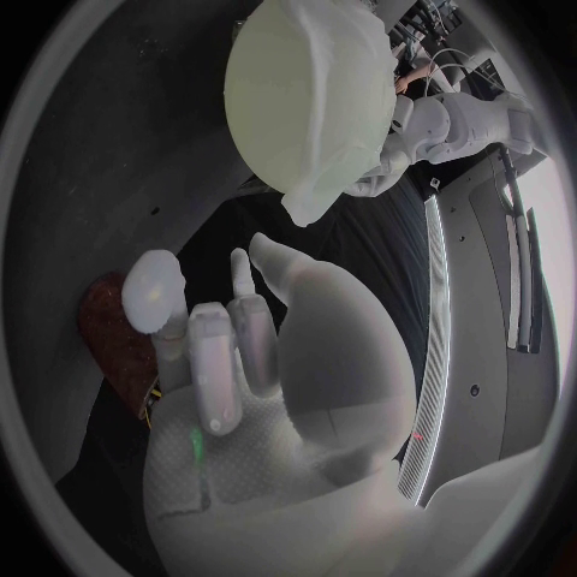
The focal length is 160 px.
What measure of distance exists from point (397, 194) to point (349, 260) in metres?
1.287

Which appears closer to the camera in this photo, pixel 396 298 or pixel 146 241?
pixel 146 241

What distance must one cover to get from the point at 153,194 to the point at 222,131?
0.106 m

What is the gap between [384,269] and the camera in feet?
3.318

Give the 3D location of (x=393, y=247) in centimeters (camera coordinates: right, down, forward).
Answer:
(89.6, -27.1, 113.7)

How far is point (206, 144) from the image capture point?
155 mm

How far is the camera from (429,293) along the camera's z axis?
1300 millimetres

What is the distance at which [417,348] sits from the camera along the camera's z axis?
1016mm

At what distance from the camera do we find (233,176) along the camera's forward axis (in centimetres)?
25.8

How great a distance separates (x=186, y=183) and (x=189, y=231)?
8.6 cm

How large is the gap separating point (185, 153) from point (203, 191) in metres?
0.079

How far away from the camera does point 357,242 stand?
95.0cm

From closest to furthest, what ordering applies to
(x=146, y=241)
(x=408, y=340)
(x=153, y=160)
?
(x=153, y=160) → (x=146, y=241) → (x=408, y=340)

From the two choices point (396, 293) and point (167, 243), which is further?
point (396, 293)

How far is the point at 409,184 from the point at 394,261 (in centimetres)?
158.8

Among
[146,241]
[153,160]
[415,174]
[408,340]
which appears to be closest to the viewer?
[153,160]

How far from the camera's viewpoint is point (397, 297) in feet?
3.338

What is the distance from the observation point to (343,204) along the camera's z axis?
0.979 m

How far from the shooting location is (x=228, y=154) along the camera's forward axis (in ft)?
0.677

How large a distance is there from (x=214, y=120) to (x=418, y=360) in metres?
1.569

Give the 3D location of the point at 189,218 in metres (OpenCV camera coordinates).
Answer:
(-0.148, -0.088, 0.220)

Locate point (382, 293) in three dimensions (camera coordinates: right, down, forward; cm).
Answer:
(64.7, 2.9, 95.1)
